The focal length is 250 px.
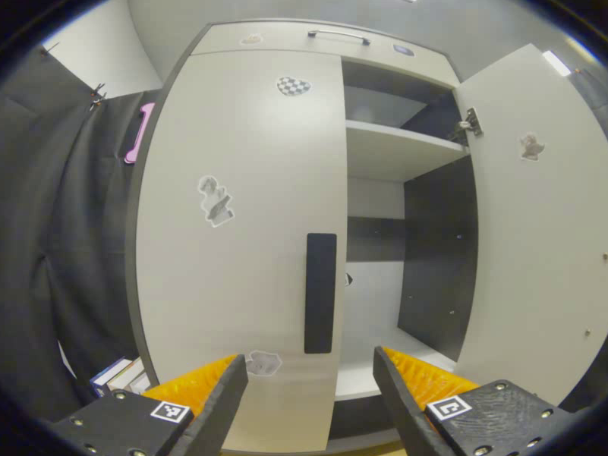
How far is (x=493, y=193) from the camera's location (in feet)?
0.97

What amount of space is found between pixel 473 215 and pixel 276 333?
38.7cm

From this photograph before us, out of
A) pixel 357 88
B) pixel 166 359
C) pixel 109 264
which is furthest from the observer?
pixel 109 264

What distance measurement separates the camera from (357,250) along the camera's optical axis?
595mm

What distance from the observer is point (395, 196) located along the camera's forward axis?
24.45 inches

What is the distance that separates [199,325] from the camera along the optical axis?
0.25m

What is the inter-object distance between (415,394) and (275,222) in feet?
0.77

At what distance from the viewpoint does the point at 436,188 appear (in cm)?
47.3

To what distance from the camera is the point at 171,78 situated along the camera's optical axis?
271mm

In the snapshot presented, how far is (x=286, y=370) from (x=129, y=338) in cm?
76.1

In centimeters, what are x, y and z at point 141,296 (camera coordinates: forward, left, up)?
(24.4, 20.5, -9.5)

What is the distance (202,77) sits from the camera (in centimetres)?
27.8

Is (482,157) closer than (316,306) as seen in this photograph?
No

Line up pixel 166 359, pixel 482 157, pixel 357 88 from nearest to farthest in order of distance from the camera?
1. pixel 166 359
2. pixel 482 157
3. pixel 357 88

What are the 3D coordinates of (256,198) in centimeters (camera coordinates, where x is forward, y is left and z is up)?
(27.5, 5.4, 3.9)

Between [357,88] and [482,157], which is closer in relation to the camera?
[482,157]

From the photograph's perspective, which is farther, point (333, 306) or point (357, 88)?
point (357, 88)

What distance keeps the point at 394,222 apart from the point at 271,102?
0.47 meters

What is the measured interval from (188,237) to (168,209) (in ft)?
0.16

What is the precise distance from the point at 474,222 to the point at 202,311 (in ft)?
1.48

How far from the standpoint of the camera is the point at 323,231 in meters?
0.28

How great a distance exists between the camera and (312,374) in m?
0.27

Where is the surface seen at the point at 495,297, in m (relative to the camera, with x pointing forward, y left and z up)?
(0.278, -0.301, -0.121)
